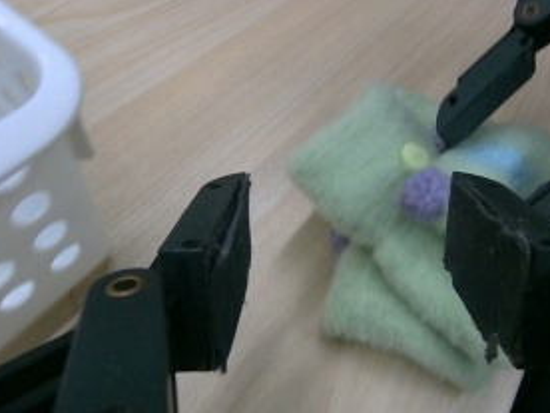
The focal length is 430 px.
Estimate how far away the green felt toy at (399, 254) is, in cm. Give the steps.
Physical size ≈ 7.0 cm
Opposite edges: (367, 344), (439, 143)
Size in pixels = √((439 - 367)² + (344 - 143)²) = 214 px
Depth = focal length × physical size / size in pixels = 430 × 7.0 / 214 = 14.1 cm
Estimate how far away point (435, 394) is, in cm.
14.3
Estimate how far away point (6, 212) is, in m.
0.092
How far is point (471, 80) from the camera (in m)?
0.140
